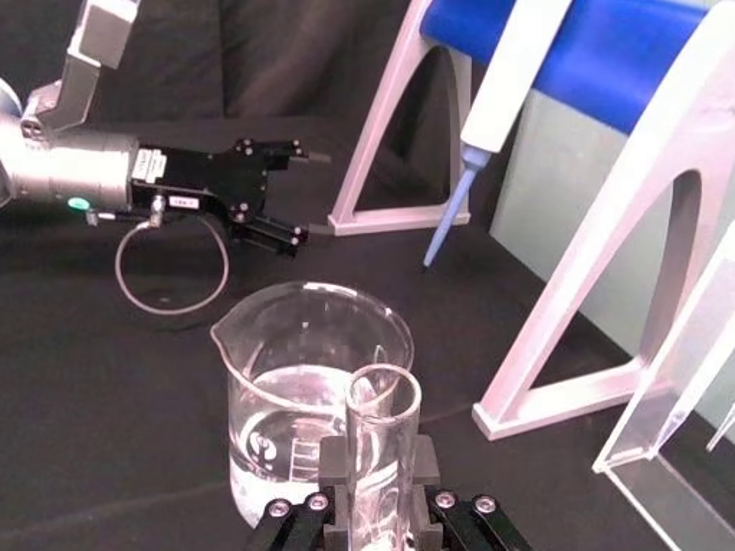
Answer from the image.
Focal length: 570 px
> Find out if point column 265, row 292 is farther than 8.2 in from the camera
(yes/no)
yes
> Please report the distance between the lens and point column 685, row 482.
It's about 0.37 m away.
